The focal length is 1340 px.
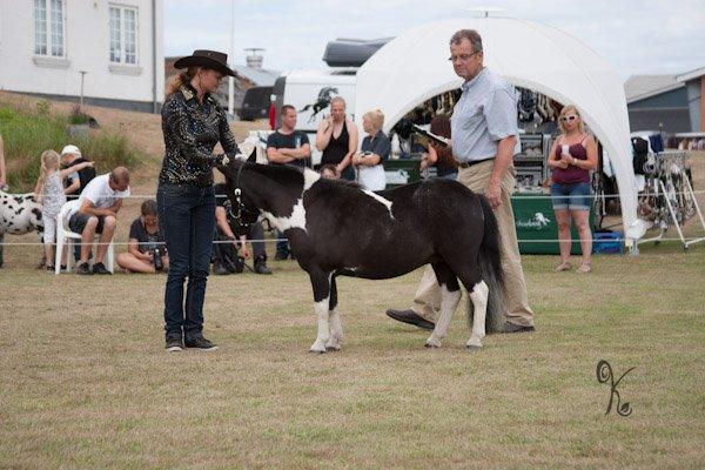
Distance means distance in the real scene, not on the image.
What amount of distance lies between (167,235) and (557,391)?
10.6 ft

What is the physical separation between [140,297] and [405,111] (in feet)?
20.7

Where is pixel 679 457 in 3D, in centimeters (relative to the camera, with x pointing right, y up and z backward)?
(144, -98, -589)

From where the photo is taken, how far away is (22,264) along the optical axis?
18031 mm

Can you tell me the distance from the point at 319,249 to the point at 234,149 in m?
0.97

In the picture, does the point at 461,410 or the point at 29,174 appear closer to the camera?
the point at 461,410

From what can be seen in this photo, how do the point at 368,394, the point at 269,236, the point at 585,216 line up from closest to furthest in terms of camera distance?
the point at 368,394
the point at 585,216
the point at 269,236

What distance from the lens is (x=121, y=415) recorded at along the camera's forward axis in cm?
697

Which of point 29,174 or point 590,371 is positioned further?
point 29,174

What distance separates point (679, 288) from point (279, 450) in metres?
8.58

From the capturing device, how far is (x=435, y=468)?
5762mm

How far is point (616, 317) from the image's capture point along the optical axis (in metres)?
11.3

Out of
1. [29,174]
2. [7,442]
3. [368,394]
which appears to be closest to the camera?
[7,442]

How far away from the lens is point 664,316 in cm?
1134

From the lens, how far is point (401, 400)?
729 cm

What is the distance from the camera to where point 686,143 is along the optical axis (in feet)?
137

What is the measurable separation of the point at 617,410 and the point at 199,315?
3.82 meters

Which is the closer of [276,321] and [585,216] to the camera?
[276,321]

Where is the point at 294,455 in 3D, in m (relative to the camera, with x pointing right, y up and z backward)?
(-0.26, -0.99, -6.04)

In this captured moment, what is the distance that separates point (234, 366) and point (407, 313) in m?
2.25

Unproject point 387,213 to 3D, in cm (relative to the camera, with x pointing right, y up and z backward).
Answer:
(24, 15, -936)

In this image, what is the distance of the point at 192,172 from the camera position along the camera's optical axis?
933 centimetres

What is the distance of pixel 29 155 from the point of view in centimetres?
2658
